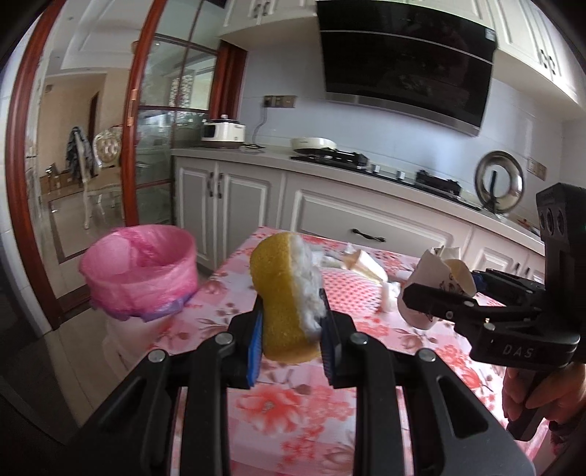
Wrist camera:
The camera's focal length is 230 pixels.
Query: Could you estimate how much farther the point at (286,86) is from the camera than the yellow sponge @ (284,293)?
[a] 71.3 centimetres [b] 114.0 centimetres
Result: b
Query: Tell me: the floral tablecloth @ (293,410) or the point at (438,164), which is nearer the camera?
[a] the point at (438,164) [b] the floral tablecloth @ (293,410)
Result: b
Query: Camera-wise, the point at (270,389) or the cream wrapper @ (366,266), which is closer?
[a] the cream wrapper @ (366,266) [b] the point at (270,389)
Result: b
